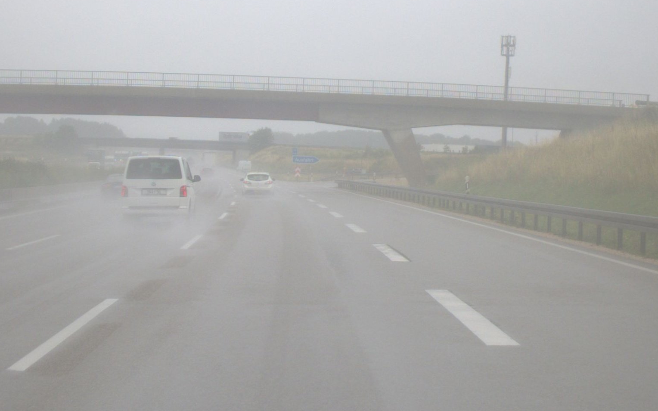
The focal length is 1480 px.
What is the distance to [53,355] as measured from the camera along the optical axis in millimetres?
12254

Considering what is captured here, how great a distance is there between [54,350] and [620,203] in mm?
37938

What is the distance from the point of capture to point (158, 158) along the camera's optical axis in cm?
3881

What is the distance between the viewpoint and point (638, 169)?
5179 cm

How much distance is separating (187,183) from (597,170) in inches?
907

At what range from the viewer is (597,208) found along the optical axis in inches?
1965

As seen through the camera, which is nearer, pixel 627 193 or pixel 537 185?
pixel 627 193

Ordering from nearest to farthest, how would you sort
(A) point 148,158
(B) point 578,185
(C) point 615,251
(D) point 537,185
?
(C) point 615,251, (A) point 148,158, (B) point 578,185, (D) point 537,185

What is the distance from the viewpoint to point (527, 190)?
67.9 metres

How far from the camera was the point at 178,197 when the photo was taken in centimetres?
3875

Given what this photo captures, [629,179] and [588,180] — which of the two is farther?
[588,180]

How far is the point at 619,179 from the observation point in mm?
51948

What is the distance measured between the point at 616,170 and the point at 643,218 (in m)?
11.5

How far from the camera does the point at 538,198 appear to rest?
204 feet

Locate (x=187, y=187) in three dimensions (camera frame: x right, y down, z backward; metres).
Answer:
(-3.73, -0.48, -38.78)

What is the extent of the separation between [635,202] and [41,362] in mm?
36854

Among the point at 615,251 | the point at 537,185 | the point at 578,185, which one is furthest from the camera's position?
the point at 537,185

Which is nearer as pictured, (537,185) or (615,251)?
(615,251)

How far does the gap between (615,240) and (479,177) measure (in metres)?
18.2

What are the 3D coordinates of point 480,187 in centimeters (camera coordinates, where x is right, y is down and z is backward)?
(537, -63, -5231)

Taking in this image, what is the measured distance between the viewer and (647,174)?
4948 cm

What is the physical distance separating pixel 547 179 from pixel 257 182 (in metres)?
19.9

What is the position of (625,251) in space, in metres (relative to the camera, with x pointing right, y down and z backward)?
(5.81, 0.89, -29.01)
